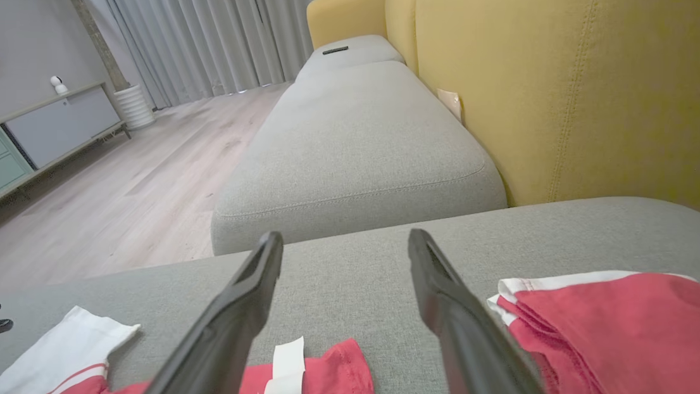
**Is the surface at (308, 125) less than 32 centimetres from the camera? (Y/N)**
N

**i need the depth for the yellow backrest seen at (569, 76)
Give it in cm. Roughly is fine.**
I'd estimate 40 centimetres.

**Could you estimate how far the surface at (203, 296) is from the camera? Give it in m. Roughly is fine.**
About 0.33 metres.

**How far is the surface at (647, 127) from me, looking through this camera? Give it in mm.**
The camera is 409 millimetres from the surface at (647, 127).

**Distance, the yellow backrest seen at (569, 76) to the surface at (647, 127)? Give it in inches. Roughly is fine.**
The distance is about 5 inches.

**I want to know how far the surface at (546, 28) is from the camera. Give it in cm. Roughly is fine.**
Maybe 42 centimetres.

